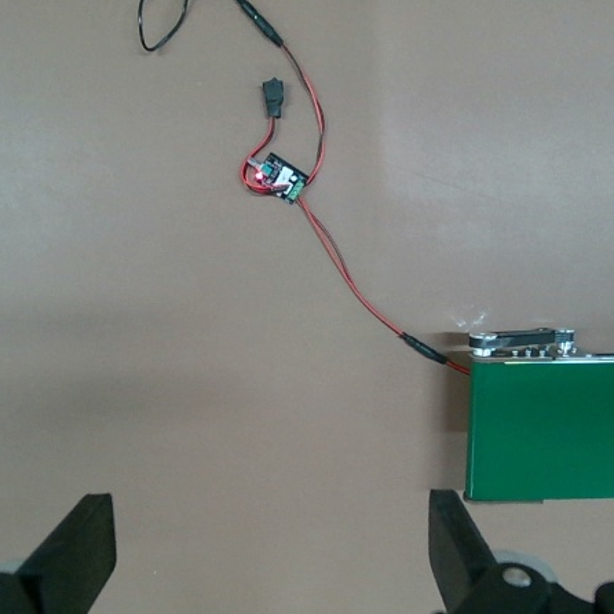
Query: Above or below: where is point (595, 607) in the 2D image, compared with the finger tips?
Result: below
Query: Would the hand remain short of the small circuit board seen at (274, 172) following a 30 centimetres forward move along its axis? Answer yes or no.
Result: yes
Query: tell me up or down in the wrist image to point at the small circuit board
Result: up
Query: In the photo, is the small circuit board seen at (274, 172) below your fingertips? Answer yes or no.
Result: no
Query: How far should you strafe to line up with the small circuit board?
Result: 2.6 centimetres left
